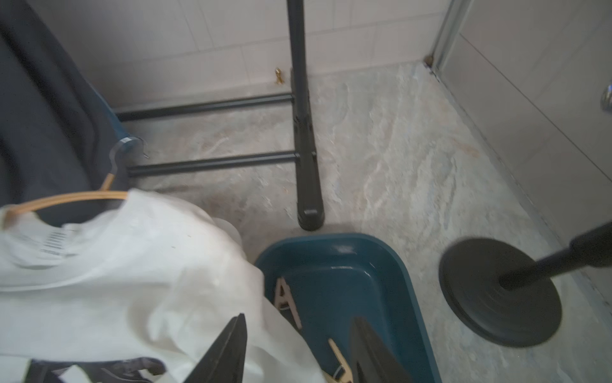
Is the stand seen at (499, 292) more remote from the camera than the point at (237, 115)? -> No
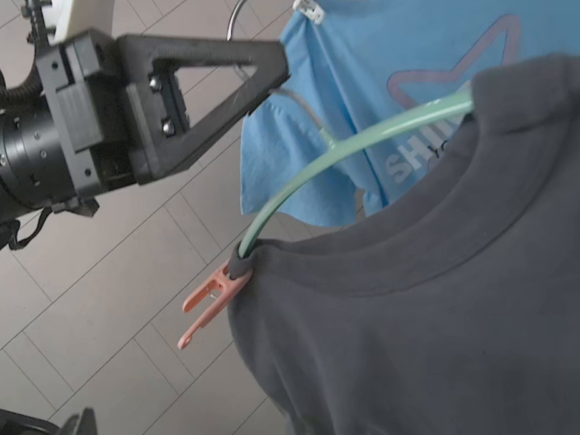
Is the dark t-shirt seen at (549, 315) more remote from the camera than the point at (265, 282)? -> No
